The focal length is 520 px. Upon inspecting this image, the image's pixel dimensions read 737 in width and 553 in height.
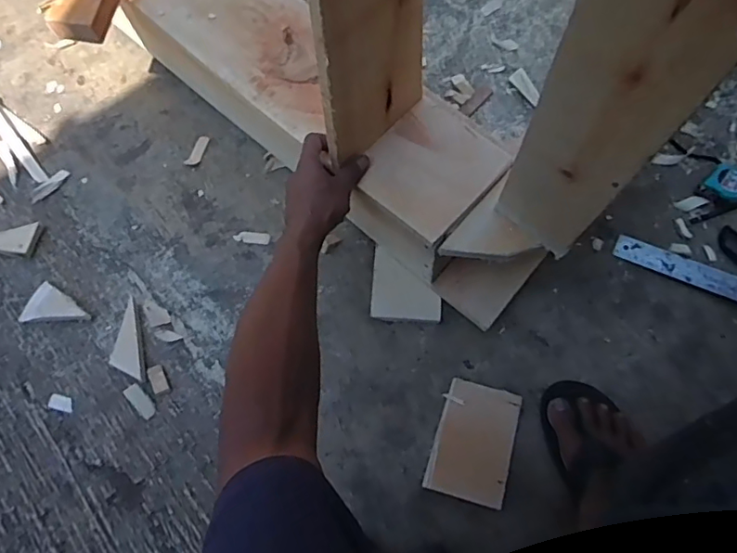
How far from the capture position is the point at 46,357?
2.414 feet

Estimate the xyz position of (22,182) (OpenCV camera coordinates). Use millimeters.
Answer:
(-548, -149, 828)

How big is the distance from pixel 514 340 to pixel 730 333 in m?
0.310

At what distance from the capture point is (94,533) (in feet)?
2.178

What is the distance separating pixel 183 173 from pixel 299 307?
0.496m

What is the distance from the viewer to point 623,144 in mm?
403

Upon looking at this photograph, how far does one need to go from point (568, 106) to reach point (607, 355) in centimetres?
45.2

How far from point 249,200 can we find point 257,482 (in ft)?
1.913

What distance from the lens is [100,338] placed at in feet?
2.451

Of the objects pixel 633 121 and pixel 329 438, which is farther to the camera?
pixel 329 438

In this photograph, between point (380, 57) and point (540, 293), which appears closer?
point (380, 57)

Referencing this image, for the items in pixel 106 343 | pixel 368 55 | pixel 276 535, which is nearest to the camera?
pixel 276 535

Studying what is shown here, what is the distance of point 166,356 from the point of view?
740 mm

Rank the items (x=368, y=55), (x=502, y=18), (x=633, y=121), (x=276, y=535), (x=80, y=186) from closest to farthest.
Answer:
(x=276, y=535)
(x=633, y=121)
(x=368, y=55)
(x=80, y=186)
(x=502, y=18)

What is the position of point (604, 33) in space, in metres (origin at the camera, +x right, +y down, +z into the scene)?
(0.151, -0.155, 0.335)

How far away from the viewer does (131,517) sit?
0.673m

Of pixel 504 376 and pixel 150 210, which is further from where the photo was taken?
pixel 150 210

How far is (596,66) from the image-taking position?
359mm

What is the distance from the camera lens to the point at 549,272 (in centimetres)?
77.3

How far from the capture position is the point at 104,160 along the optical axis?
84.3 centimetres

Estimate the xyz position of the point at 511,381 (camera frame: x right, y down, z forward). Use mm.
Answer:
(200, 147, 730)

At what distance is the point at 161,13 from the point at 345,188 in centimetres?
37.5

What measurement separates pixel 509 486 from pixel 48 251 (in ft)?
2.442
